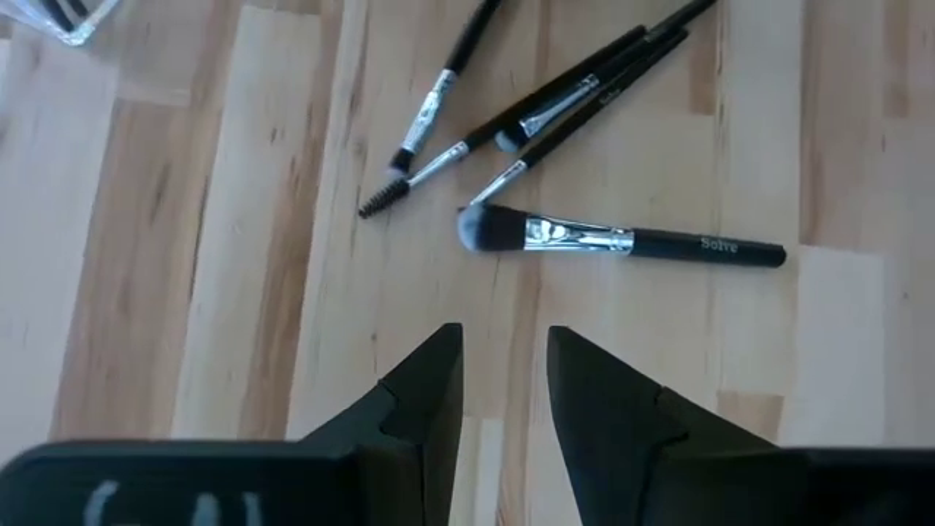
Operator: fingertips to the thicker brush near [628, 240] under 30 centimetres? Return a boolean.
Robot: True
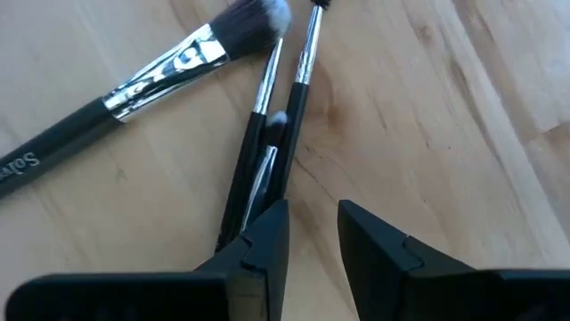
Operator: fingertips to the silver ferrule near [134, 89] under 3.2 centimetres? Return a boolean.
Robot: False
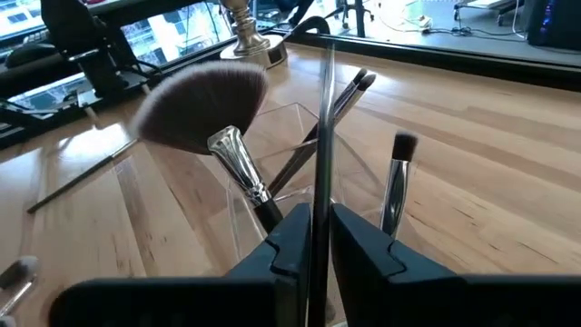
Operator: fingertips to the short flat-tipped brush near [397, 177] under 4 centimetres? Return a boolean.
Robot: True
